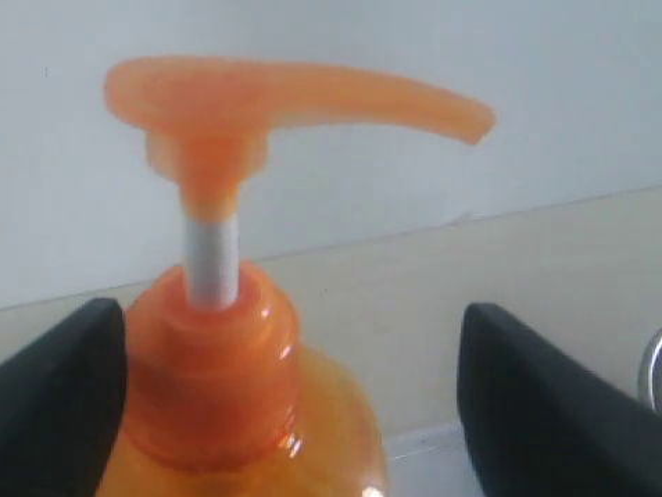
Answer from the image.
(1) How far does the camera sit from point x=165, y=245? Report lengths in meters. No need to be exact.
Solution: Point x=165, y=245 sits about 0.51m away.
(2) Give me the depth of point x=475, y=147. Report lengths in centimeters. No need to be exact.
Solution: That's 56cm.
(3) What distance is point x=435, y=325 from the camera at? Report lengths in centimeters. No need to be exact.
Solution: It's 49cm away.
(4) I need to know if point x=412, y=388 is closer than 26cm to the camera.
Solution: no
